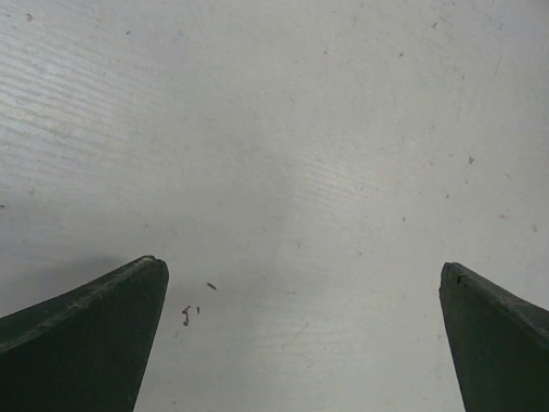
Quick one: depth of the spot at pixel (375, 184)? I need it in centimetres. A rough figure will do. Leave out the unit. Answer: 25
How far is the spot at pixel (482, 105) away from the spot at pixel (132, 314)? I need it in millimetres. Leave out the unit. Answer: 257
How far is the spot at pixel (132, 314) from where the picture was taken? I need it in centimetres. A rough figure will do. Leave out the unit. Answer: 13
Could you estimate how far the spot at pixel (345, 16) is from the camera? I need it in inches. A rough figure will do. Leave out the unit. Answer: 9
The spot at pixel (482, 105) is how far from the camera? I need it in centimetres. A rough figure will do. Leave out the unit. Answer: 29
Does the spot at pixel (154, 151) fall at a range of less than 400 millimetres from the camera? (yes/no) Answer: Yes.
